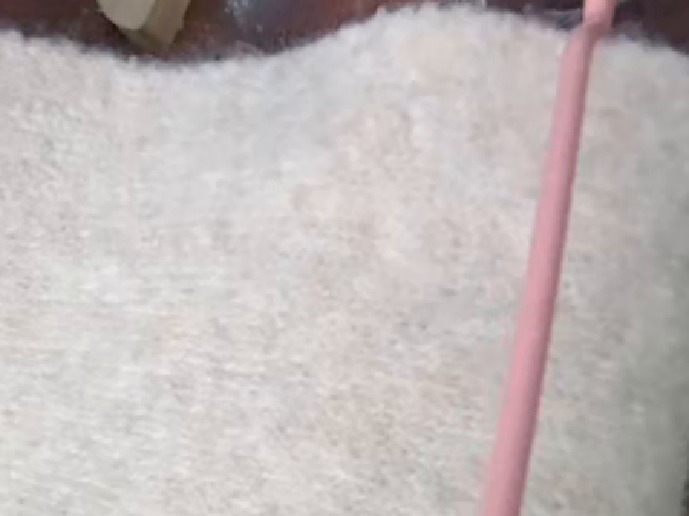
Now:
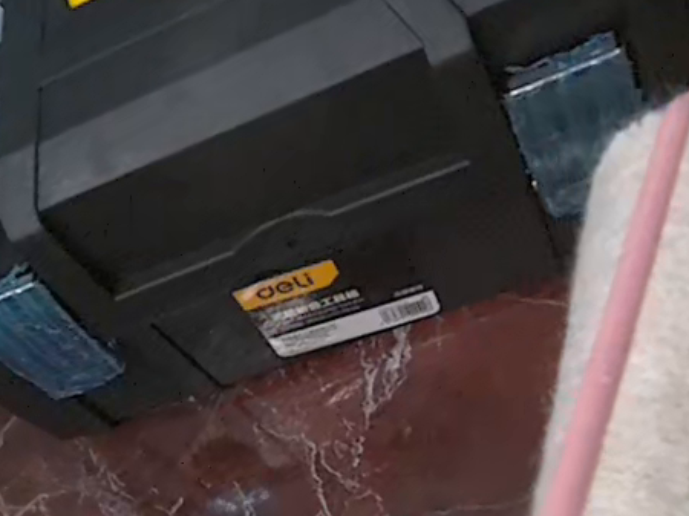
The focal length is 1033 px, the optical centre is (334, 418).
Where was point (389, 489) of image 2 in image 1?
out of view
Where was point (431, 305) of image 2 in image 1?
out of view
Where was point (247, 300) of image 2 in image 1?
out of view
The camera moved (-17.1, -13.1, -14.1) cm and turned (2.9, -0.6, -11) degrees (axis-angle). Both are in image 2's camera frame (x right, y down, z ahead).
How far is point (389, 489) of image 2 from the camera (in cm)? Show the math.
In image 1: out of view, so can't triangulate
Estimated depth ~ 49.9 cm
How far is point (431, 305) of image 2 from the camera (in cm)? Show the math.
In image 1: out of view, so can't triangulate
Estimated depth ~ 50.8 cm
